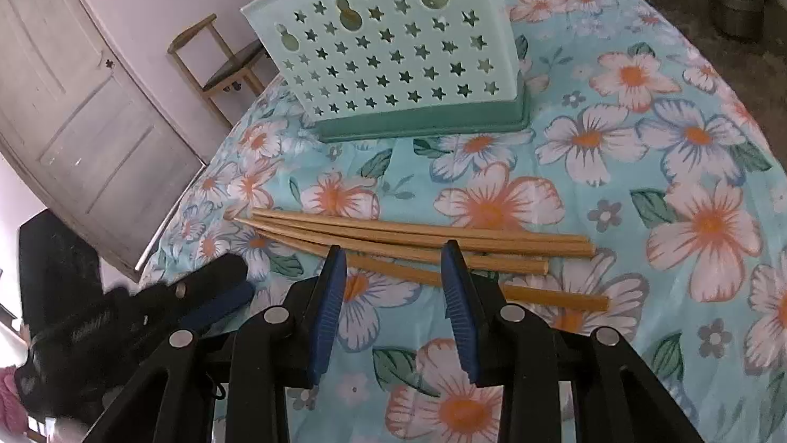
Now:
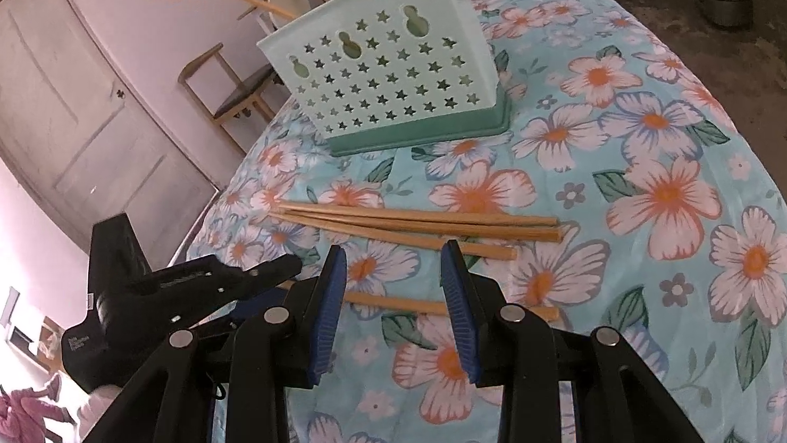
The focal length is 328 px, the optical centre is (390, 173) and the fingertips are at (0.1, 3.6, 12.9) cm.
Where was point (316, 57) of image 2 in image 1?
[308, 27]
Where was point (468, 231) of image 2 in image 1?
[480, 247]
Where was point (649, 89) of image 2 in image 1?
[689, 97]
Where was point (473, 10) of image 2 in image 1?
out of view
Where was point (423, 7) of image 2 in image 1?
out of view
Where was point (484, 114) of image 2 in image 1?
[502, 106]
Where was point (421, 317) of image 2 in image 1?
[422, 354]
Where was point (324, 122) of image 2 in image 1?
[313, 103]
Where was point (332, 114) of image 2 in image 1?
[323, 94]
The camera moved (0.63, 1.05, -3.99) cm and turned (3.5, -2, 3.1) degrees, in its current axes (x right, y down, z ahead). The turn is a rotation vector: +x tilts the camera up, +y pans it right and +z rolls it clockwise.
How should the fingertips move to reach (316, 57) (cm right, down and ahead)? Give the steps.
Match in image 1: (308, 27)
Lens distortion: too large to triangulate
Depth by eye ≈ 25.4 cm
Right of the camera ≈ -6.1 cm
Down from the camera ≈ -9.6 cm
From the fingertips = (right, down, depth) - fingertips = (-6.1, -9.6, 25.4) - (0.1, 3.6, 12.9) = (-6.2, -13.2, 12.5) cm
If I closed now, would that point be between the fingertips? no
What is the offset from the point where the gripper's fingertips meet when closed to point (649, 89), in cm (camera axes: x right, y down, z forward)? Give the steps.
Match in image 1: (689, 97)
Lens distortion: too large to triangulate
Depth by eye ≈ 17.4 cm
Right of the camera ≈ 18.5 cm
Down from the camera ≈ -6.0 cm
From the fingertips = (right, down, depth) - fingertips = (18.5, -6.0, 17.4) - (0.1, 3.6, 12.9) = (18.4, -9.6, 4.5) cm
If I closed now, would that point be between the fingertips? no
